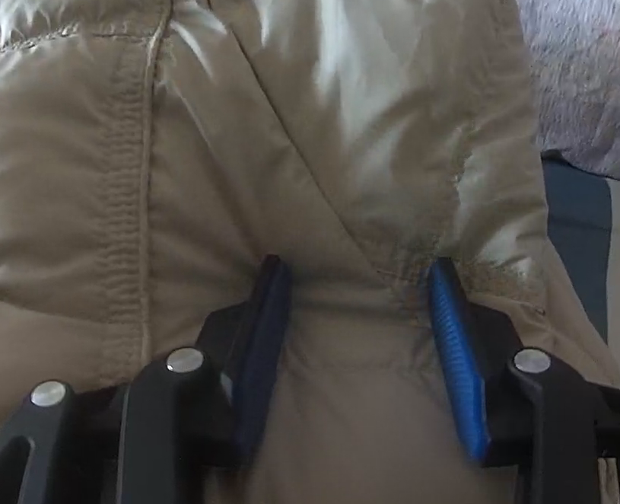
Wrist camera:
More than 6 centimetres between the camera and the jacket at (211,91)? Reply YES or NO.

YES

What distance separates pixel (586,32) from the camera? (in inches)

7.4 inches

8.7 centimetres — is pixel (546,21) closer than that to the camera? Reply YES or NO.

NO

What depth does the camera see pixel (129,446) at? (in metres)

0.064 metres

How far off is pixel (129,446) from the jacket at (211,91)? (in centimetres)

9.0 centimetres

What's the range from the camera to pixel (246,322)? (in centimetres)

9.6 centimetres

